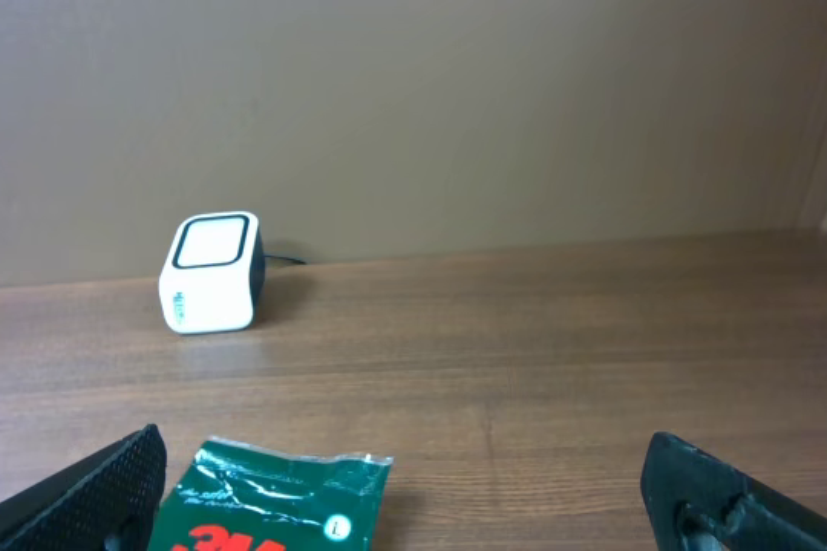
Is the green glove packet at pixel 258,499 positioned to the left or right of the gripper in this frame?
Left.
Is the white barcode scanner at pixel 213,274 positioned to the left or right of the gripper in this frame?
Left.
If we only count the gripper's forward direction, how far is the green glove packet at pixel 258,499 from the fingertips in cm?
13.6 centimeters.
